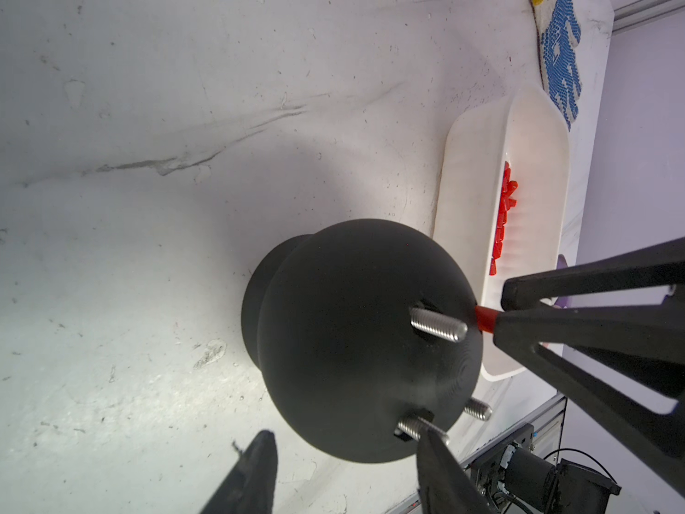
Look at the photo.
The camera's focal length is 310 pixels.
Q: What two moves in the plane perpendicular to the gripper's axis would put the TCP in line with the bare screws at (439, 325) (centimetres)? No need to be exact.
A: right 3 cm, then up 2 cm
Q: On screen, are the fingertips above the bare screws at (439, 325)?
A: no
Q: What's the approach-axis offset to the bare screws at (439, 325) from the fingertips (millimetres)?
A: 31 mm
